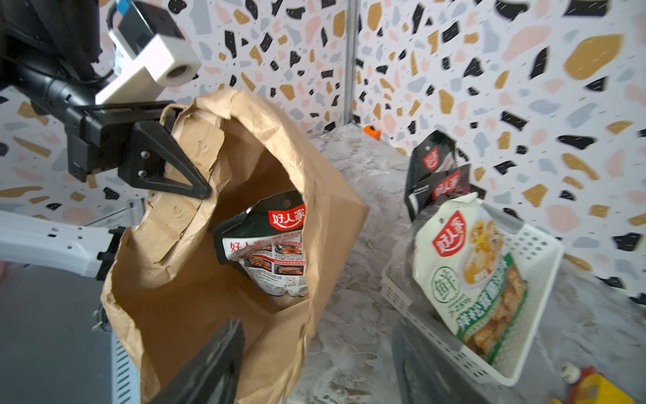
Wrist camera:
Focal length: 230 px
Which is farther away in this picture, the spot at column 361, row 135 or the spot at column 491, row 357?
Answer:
the spot at column 361, row 135
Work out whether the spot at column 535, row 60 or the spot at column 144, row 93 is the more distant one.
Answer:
the spot at column 535, row 60
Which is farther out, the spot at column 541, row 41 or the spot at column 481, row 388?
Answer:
the spot at column 541, row 41
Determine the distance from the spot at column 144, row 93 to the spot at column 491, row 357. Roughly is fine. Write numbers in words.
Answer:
fifty-eight centimetres
